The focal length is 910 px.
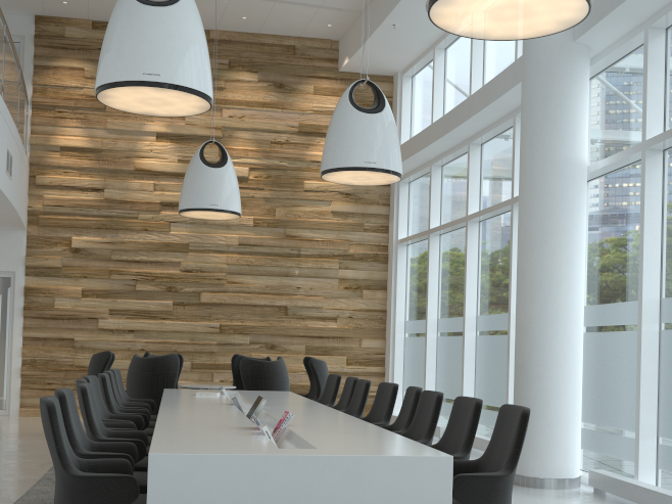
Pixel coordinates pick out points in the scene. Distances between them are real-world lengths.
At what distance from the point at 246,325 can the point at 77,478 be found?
1128cm

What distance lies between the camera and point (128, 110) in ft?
23.9

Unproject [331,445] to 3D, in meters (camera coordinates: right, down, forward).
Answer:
(-0.03, 1.04, 4.83)

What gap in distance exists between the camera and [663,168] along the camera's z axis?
8.11m

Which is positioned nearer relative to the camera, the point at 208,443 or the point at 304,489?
the point at 304,489

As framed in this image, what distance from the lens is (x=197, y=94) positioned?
677cm

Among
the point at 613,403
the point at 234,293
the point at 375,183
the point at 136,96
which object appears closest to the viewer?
the point at 136,96

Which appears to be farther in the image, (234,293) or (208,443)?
(234,293)

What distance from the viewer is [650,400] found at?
7.88 m

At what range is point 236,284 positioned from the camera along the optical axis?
51.2 ft

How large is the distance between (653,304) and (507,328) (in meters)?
3.68

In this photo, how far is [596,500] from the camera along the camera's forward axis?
7.82 m

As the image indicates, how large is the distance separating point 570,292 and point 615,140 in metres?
1.64

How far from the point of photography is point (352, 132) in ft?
30.8

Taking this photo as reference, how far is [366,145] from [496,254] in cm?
346

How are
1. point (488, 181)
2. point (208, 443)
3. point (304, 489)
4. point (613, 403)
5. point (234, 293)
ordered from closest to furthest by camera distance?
point (304, 489), point (208, 443), point (613, 403), point (488, 181), point (234, 293)

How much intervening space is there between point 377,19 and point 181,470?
1094 cm

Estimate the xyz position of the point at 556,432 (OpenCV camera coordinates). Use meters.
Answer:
(2.09, 1.71, 8.46)

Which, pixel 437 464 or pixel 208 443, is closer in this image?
pixel 437 464

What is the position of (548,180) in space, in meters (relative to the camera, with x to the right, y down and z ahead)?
(2.04, -0.68, 8.75)

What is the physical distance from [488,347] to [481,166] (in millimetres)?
2576

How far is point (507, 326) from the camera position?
1156 centimetres

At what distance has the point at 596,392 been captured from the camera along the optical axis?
9063 millimetres
